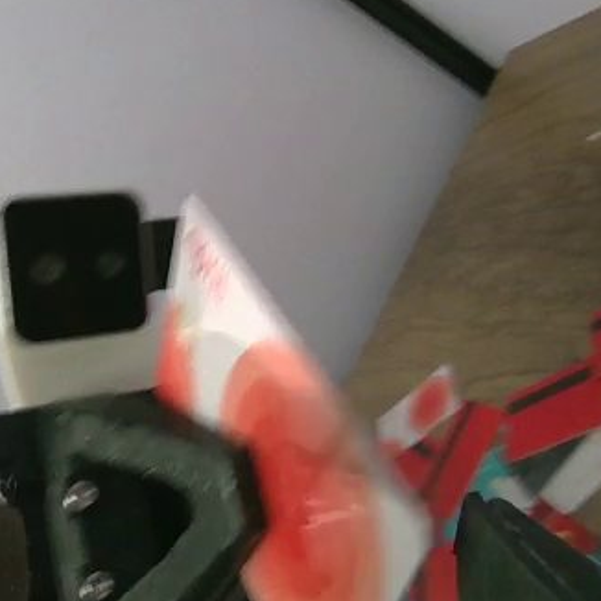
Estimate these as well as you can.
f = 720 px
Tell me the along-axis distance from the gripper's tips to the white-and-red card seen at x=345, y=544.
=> Looks like 0.6 centimeters.
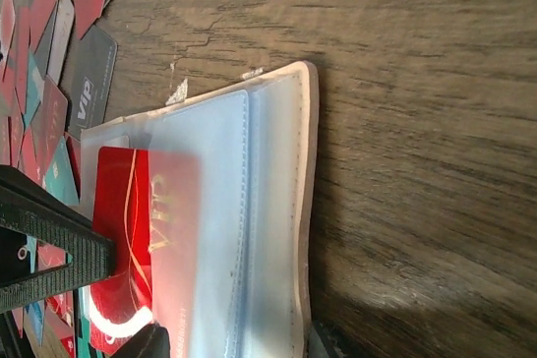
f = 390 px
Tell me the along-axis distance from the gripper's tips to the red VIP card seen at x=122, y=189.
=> Looks like 6.2 centimeters.
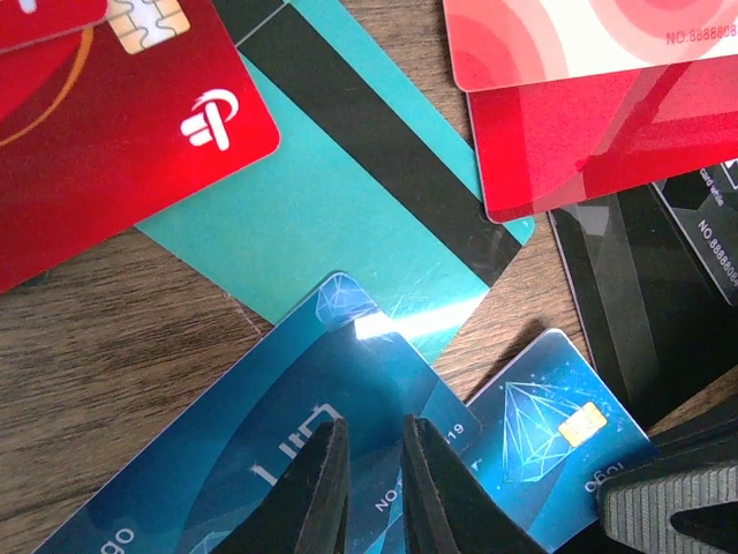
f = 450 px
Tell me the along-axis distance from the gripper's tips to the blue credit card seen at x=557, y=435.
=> Looks like 1.4 centimeters.
